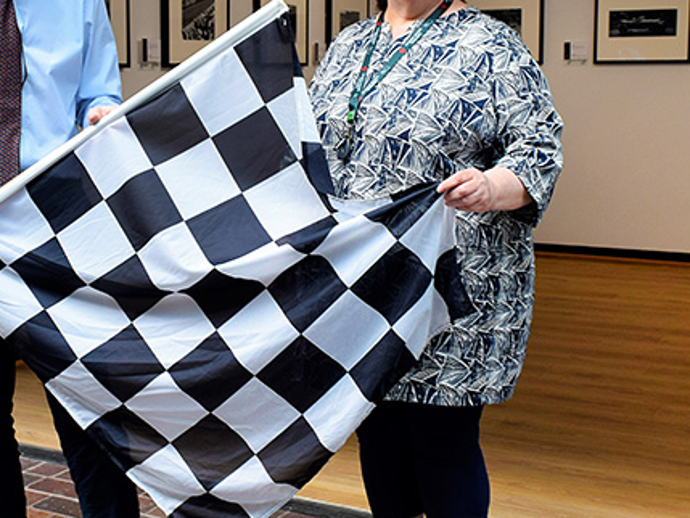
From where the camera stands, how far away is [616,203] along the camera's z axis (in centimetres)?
832

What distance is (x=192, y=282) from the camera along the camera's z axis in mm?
2272

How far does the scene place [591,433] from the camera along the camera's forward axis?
4.29 meters

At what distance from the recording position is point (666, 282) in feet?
24.4

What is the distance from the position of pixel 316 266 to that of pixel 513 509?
1515 millimetres

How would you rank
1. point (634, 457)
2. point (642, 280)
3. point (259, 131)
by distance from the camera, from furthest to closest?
point (642, 280)
point (634, 457)
point (259, 131)

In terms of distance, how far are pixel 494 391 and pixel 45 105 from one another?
1146mm

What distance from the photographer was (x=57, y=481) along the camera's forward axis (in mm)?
3544

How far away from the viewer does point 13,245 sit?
2317 mm

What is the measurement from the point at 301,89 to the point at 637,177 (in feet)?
20.8

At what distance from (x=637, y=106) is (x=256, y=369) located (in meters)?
6.44

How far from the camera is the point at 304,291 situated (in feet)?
7.47

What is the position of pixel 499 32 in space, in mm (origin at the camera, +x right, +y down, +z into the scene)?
(318, -468, 2339)

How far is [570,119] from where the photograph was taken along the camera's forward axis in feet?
27.5

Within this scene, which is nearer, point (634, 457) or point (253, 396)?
point (253, 396)

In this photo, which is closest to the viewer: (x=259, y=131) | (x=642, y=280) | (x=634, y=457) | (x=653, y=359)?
(x=259, y=131)

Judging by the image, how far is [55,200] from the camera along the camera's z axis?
7.57 feet

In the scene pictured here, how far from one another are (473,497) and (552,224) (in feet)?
20.5

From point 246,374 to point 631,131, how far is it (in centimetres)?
643

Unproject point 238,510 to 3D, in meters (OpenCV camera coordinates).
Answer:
(-0.22, 0.52, 2.35)

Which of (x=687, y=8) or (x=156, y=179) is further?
(x=687, y=8)

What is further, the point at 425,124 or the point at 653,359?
the point at 653,359

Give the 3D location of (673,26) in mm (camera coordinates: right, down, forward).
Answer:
(2283, -1626, 7989)
